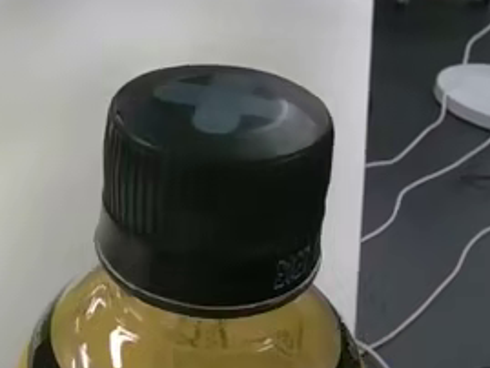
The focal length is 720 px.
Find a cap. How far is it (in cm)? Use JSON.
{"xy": [197, 188], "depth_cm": 8.4}
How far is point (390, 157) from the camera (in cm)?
207.2
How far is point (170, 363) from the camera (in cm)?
10.0
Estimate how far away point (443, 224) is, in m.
1.809
